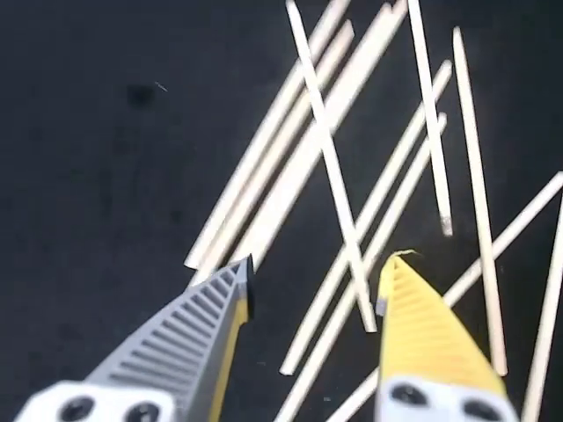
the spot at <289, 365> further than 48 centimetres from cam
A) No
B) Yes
A)
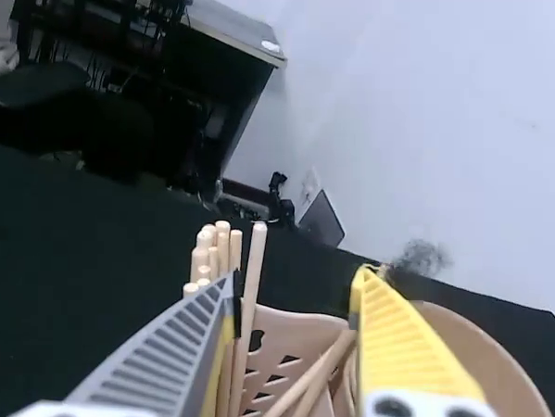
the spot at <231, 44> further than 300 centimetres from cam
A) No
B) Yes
A)
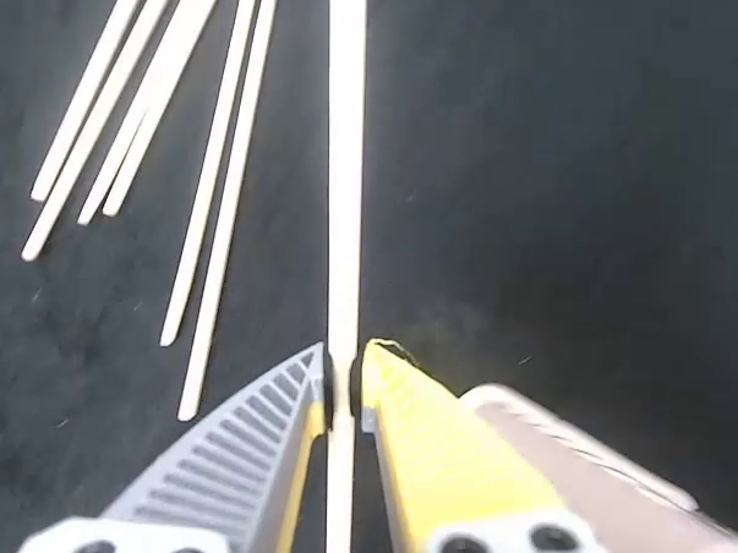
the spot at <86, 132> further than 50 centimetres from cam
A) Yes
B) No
B)
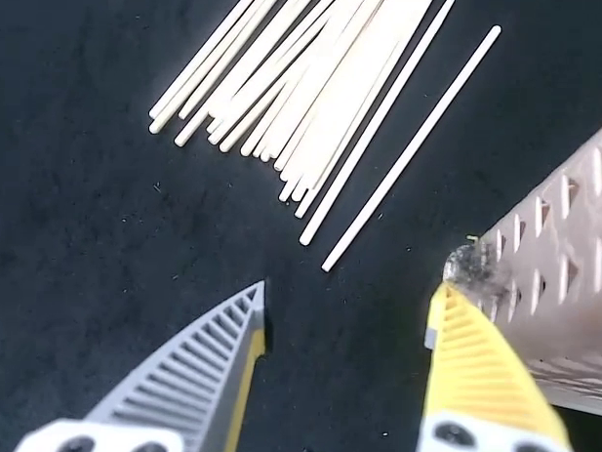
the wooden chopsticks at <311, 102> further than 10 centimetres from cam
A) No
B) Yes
B)
